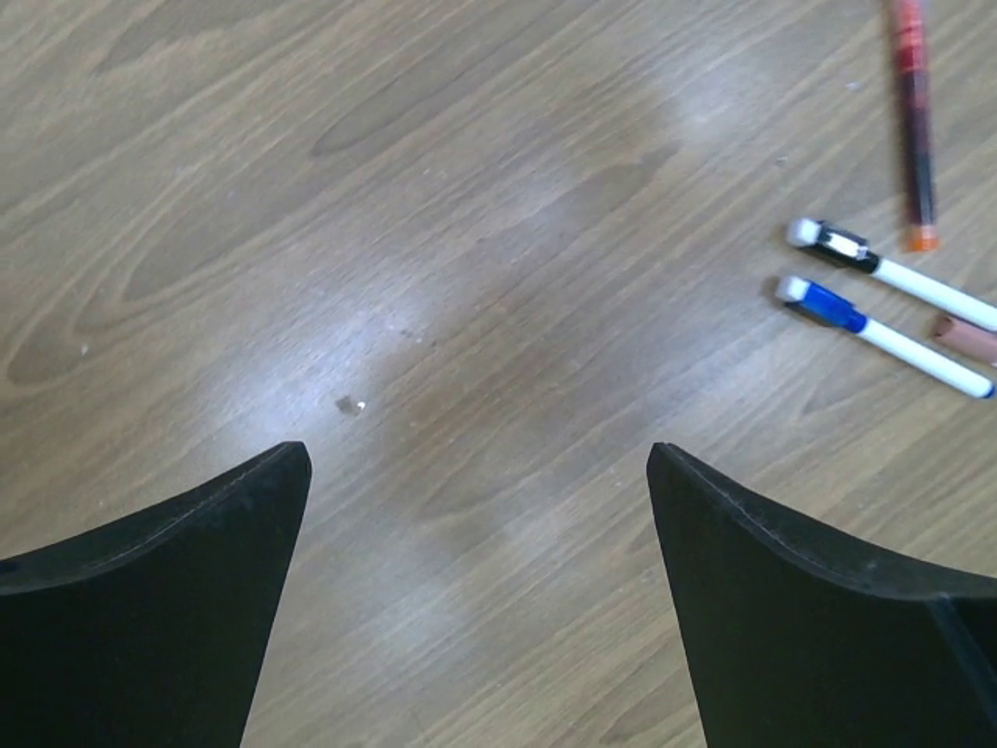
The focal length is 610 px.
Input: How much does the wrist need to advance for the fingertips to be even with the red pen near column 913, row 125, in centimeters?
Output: 16.9 cm
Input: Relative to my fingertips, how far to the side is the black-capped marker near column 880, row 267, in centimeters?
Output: right by 16.9 cm
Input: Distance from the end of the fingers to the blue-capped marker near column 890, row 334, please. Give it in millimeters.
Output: 212 mm
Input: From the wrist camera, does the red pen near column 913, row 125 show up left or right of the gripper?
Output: right
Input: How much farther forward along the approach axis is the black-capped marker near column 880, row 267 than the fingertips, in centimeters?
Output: 12.3 cm
